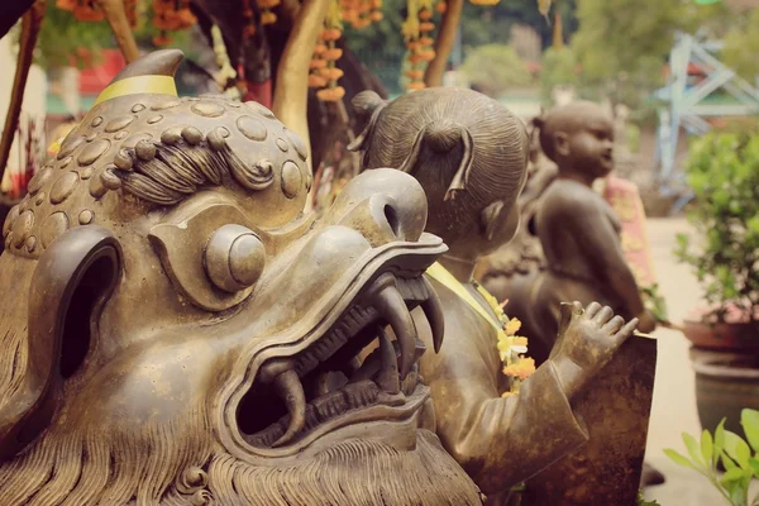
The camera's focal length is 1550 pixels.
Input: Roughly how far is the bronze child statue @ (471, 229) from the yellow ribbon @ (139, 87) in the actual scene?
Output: As the crow flies, the bronze child statue @ (471, 229) to the yellow ribbon @ (139, 87) is 0.57 metres.
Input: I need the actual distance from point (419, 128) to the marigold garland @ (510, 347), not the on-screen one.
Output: The distance of point (419, 128) from the marigold garland @ (510, 347) is about 0.32 metres.
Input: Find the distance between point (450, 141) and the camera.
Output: Point (450, 141) is at a depth of 2.06 metres.
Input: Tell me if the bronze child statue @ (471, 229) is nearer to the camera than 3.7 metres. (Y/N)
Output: Y.
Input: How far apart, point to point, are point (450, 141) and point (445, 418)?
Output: A string stretched from point (450, 141) to point (445, 418) would measure 0.38 metres.
